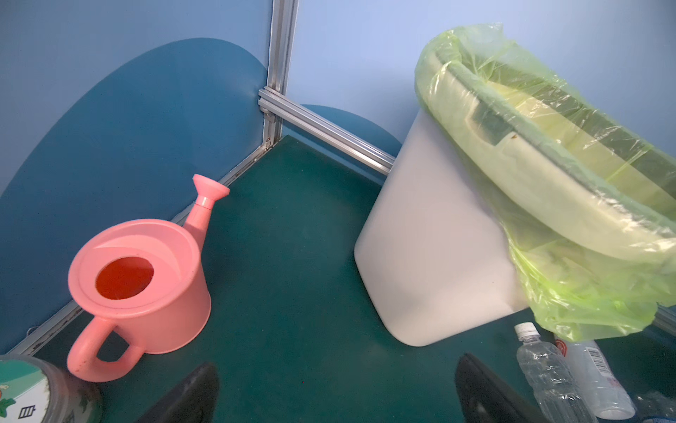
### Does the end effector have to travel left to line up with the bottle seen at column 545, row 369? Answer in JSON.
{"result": false}

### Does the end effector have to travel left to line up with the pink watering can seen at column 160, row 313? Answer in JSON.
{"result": true}

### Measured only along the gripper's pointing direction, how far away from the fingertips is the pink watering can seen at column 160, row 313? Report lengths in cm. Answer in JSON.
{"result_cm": 9.2}

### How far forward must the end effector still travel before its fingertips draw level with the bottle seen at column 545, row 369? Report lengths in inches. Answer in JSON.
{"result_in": 6.6}

